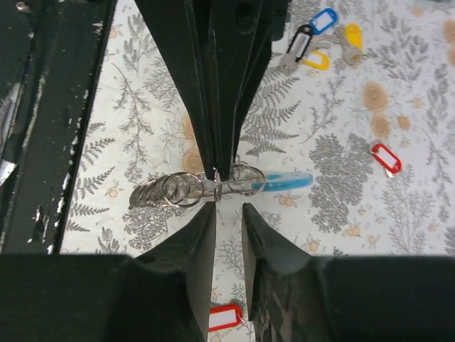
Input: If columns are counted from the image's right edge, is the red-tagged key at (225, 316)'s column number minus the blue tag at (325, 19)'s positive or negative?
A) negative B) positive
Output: B
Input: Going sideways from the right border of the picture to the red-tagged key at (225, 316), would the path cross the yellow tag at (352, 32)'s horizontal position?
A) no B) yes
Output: B
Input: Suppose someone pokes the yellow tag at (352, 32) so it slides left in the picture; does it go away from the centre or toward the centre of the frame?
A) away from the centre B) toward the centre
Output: B
